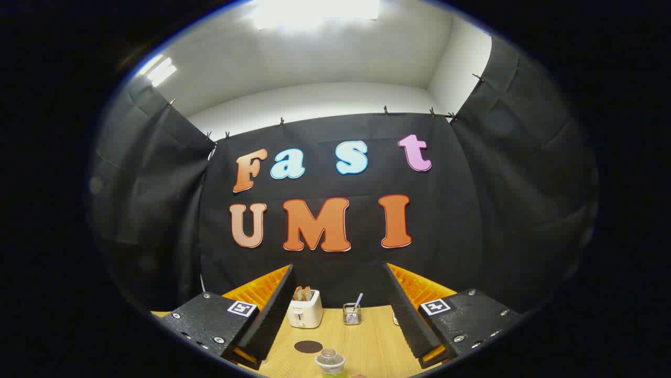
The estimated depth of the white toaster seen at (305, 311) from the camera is 47 cm.
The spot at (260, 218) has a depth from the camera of 87 cm.
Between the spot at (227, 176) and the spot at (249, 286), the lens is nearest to the spot at (249, 286).
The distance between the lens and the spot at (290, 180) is 93 cm.
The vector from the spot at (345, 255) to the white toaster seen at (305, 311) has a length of 35 cm.
